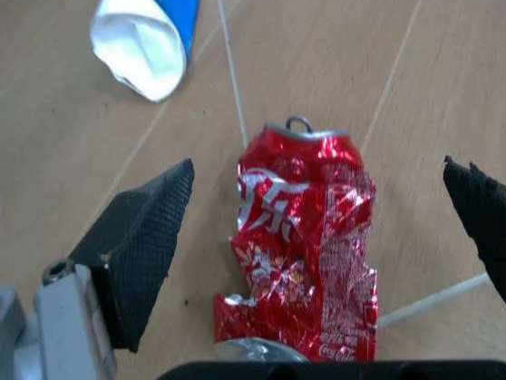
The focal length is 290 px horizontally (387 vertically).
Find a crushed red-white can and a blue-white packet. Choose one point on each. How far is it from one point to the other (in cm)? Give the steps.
Crushed red-white can: at (303, 254), depth ≈ 15.7 cm
Blue-white packet: at (150, 8), depth ≈ 19.9 cm
Gap in the image plane ≈ 15.6 cm
Depth gap = 19.9 − 15.7 = 4.2 cm
Straight-line distance = √(gap in the image plane² + depth gap²) = √(15.6² + 4.2²) = 16.2 cm
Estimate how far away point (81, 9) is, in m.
0.282
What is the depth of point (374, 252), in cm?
17.4
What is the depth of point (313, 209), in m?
0.161
